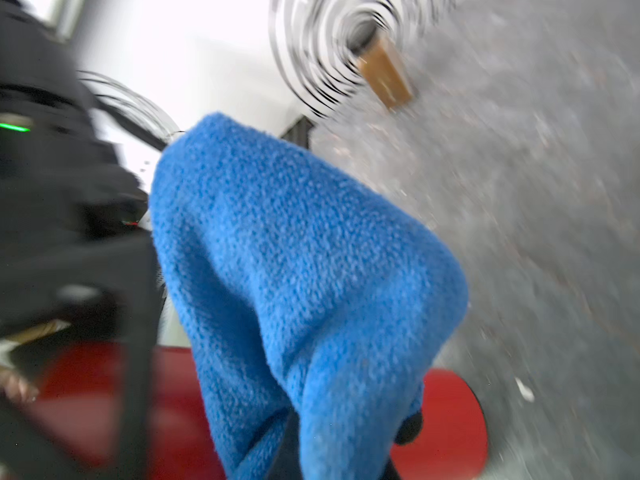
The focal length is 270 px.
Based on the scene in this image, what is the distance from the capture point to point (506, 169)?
242 mm

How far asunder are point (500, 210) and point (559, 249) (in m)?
0.05

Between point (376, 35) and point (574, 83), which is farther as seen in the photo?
point (376, 35)

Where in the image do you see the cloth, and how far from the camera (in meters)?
[307,270], 0.058 meters

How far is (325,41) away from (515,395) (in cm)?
55.6

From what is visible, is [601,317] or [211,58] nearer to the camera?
[601,317]

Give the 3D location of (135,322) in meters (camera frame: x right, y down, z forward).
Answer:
(-0.059, 0.025, 0.089)

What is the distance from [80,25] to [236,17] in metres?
0.25

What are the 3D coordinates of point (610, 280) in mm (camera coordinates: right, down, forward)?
(188, 25, 166)

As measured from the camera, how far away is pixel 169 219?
64 mm

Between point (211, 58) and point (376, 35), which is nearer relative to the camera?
point (376, 35)

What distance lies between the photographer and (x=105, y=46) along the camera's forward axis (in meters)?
0.48

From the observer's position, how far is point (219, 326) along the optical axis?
2.98 inches

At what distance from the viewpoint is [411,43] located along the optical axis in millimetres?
432

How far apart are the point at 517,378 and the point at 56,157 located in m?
0.28

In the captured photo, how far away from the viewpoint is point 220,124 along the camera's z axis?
0.218 feet

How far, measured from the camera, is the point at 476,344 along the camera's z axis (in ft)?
0.67

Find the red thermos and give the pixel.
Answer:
(452, 415)

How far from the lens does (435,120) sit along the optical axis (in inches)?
12.86
